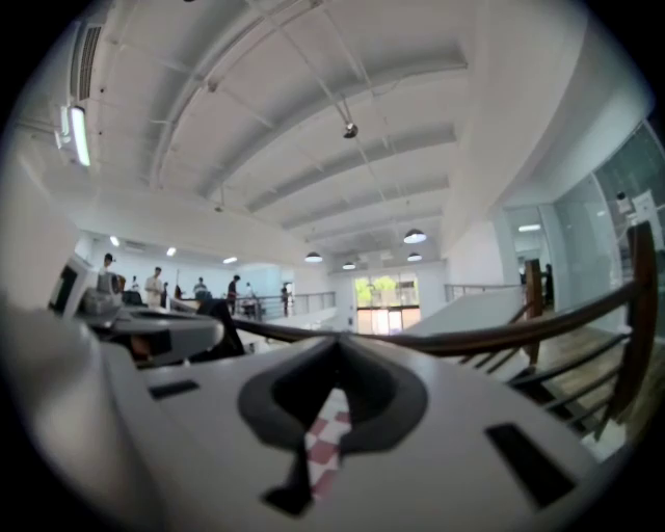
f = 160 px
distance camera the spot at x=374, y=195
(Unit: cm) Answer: 453.2 cm
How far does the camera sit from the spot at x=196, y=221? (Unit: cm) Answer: 330.1 cm
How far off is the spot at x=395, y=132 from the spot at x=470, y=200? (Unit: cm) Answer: 215.1 cm
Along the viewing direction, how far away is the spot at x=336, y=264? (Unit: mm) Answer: 7322 mm
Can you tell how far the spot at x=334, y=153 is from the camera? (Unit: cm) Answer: 296.8 cm
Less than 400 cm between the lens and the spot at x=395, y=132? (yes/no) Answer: yes
